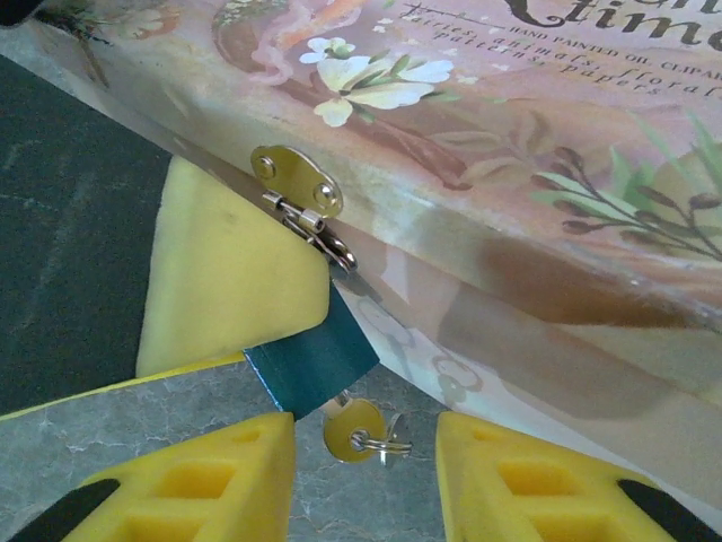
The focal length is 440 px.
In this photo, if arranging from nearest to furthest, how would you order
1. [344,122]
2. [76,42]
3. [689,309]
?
[689,309], [344,122], [76,42]

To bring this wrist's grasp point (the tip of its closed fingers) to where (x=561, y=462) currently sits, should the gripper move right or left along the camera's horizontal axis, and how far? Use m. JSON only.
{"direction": "right", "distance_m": 0.031}

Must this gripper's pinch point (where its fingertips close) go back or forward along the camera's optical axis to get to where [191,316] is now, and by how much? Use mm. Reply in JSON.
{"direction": "back", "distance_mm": 23}

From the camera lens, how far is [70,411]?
0.24m

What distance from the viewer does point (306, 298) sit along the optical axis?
0.284 ft

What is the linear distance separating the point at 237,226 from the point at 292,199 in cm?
2.3

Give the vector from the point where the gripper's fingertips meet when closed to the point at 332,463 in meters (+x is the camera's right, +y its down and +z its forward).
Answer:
(-0.016, 0.055, 0.108)

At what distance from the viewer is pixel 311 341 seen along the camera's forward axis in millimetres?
95

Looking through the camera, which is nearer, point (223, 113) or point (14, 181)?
point (14, 181)

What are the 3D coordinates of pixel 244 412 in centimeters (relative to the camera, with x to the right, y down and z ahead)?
(-6.0, 7.2, 21.8)

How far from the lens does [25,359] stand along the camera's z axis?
0.06 metres

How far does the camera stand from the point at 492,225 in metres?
0.07

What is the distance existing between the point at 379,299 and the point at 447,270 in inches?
1.37

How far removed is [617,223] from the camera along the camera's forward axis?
0.218ft

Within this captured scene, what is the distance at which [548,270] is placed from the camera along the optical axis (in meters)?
0.07

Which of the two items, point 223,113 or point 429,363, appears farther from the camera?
point 429,363

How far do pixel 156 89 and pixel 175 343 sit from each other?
0.07m

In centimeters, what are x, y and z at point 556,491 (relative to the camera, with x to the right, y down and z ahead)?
(3.2, 3.7, 7.3)

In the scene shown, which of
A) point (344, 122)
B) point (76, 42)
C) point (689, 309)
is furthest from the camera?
point (76, 42)

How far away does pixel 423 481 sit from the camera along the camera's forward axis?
191 millimetres

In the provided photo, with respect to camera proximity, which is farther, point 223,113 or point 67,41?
point 67,41

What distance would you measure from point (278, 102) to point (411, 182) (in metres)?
0.04

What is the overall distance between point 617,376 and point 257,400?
179 millimetres

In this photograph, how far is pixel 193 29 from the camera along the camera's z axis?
0.357 feet

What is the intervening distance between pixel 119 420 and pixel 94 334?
203 mm

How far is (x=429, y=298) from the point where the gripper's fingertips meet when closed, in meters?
0.03

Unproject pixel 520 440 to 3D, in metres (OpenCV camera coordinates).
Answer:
(0.027, 0.030, 0.076)
